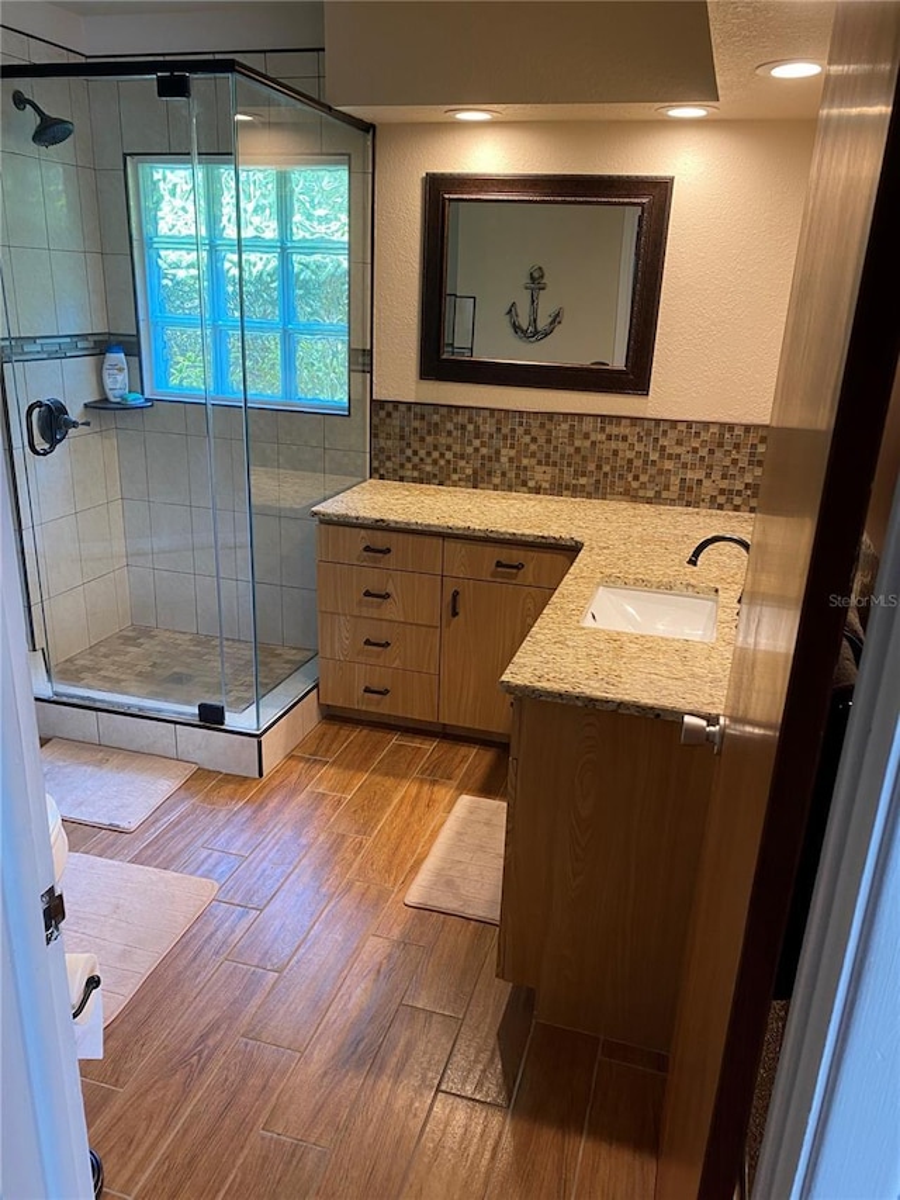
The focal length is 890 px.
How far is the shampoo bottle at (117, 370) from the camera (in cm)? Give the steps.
Edges: (113, 344), (116, 402)
Physical size ~ 23.5 cm
Size in pixels = sqrt((116 - 113)**2 + (402 - 344)**2) = 58 px
Depth = focal length * physical size / size in pixels = 890 * 23.5 / 58 = 360.6 cm
